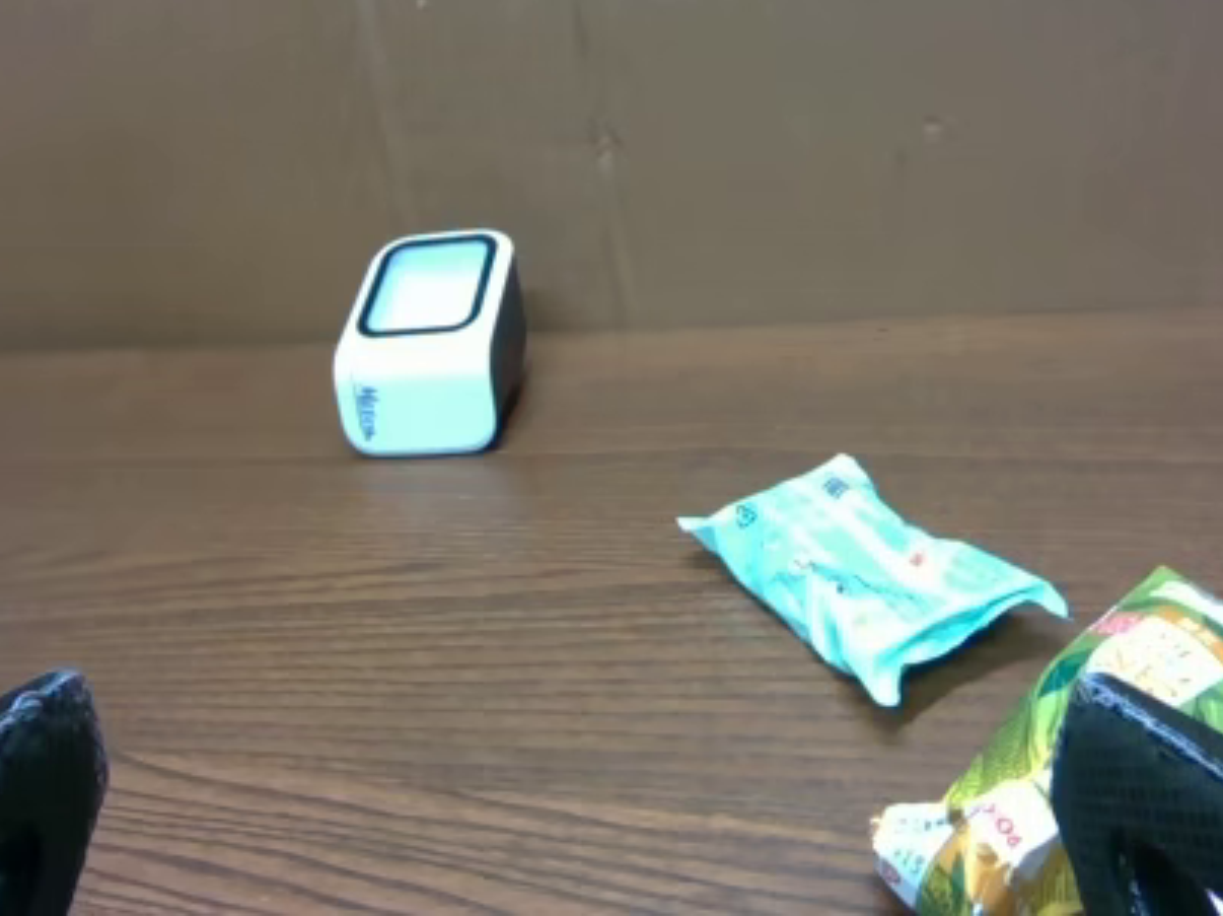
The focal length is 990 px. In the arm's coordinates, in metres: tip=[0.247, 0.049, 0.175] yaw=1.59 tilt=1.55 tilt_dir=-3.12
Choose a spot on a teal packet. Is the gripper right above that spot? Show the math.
Teal packet: at (880, 591)
Spot straight below the gripper: below the picture
Gap right in the picture: about 0.085 m
Gap up in the picture: about 0.211 m
Picture right, in the arm's axes = (cos(yaw), sin(yaw)) = (cos(1.59), sin(1.59)) = (-0.019, 1.000)
Picture up, in the arm's axes = (-sin(yaw), cos(yaw)) = (-1.000, -0.019)
Move = gap right * picture right + gap up * picture up = 0.085 * (-0.019, 1.000) + 0.211 * (-1.000, -0.019) = (-0.213, 0.081) m
Goal = tip + move = (0.247, 0.049) + (-0.213, 0.081) = (0.034, 0.130) m
Length of the move = sqrt((-0.213)^2 + 0.081^2) = 0.228 m
Lined up (within 0.02 m)? 0.228 >= 0.02, so no
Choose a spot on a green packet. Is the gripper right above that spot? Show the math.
Green packet: at (968, 850)
Spot straight below the gripper: below the picture
Gap right in the picture: about 0.073 m
Gap up in the picture: about 0.090 m
Picture right, in the arm's axes = (cos(yaw), sin(yaw)) = (cos(1.59), sin(1.59)) = (-0.019, 1.000)
Picture up, in the arm's axes = (-sin(yaw), cos(yaw)) = (-1.000, -0.019)
Move = gap right * picture right + gap up * picture up = 0.073 * (-0.019, 1.000) + 0.090 * (-1.000, -0.019) = (-0.091, 0.071) m
Goal = tip + move = (0.247, 0.049) + (-0.091, 0.071) = (0.156, 0.120) m
Length of the move = sqrt((-0.091)^2 + 0.071^2) = 0.115 m
Lined up (within 0.02 m)? 0.115 >= 0.02, so no
